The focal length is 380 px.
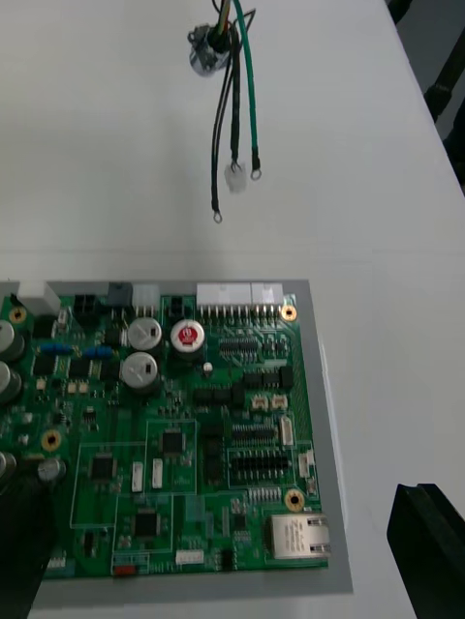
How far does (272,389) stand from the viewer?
206 mm

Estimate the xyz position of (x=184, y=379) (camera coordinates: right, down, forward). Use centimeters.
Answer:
(-2.3, 3.8, 20.8)

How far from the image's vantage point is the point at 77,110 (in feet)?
1.694

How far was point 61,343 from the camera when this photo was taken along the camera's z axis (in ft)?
0.696

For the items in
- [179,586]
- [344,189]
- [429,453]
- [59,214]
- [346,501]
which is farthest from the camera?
[344,189]

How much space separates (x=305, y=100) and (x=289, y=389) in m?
0.500

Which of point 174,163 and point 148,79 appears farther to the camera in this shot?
point 148,79

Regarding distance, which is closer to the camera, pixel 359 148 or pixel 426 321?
pixel 426 321

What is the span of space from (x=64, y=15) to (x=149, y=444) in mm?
743

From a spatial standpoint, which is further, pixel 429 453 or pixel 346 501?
pixel 429 453

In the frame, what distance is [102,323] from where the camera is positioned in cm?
21.8

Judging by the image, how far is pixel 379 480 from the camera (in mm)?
316

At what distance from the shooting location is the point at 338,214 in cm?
45.2

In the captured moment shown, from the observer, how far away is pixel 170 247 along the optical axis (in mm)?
417

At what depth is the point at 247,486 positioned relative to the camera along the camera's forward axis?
0.609 ft

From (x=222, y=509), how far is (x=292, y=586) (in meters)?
0.045

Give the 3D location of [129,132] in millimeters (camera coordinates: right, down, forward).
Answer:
(-130, -237, 502)

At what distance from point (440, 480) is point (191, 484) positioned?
245 mm

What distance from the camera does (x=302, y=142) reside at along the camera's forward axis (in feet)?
1.668

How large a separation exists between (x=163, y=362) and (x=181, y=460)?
0.053m

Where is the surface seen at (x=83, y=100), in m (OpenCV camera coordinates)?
(-0.201, -0.295, 0.528)

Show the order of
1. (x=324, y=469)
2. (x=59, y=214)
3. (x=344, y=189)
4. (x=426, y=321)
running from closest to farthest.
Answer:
(x=324, y=469), (x=426, y=321), (x=59, y=214), (x=344, y=189)

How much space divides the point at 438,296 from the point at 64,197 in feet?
1.423
